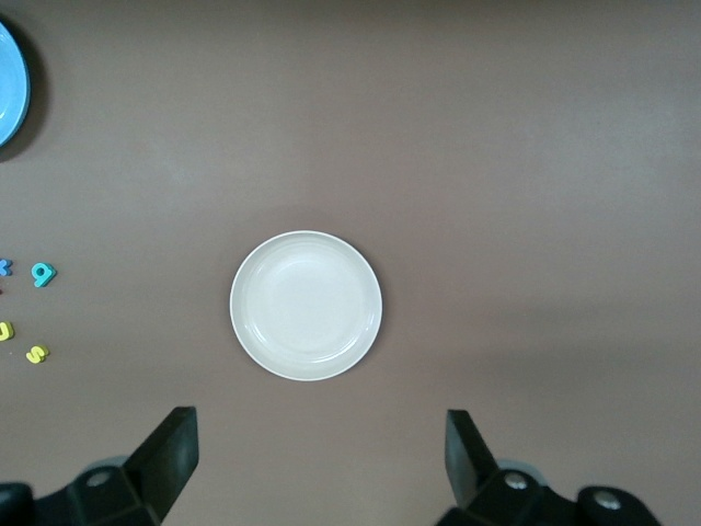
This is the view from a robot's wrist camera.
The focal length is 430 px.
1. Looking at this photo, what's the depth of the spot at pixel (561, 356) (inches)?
22.5 in
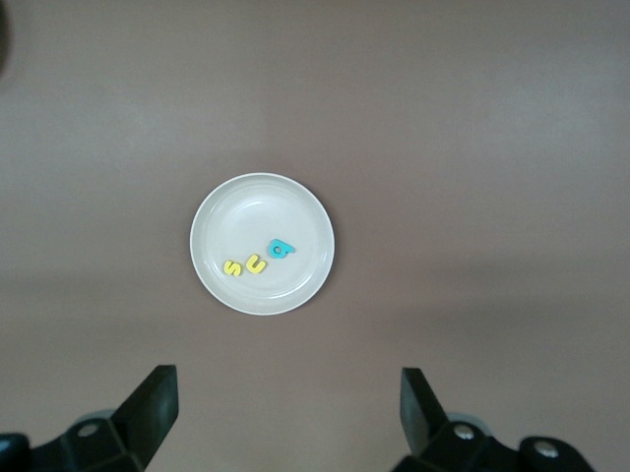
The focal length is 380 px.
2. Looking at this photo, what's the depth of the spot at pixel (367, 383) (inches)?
22.7 in
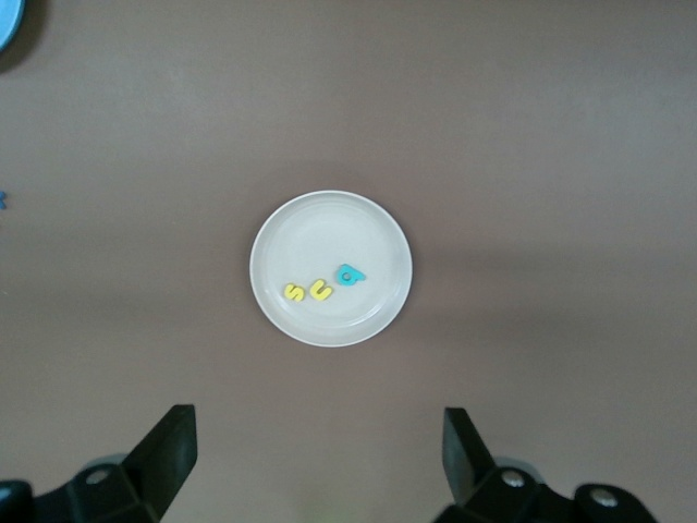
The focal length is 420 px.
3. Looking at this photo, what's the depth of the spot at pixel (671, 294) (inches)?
21.7 in
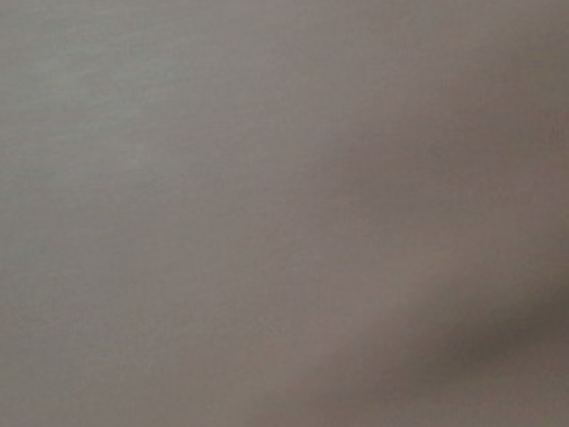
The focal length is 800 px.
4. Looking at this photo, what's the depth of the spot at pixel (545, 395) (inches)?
10.0 in
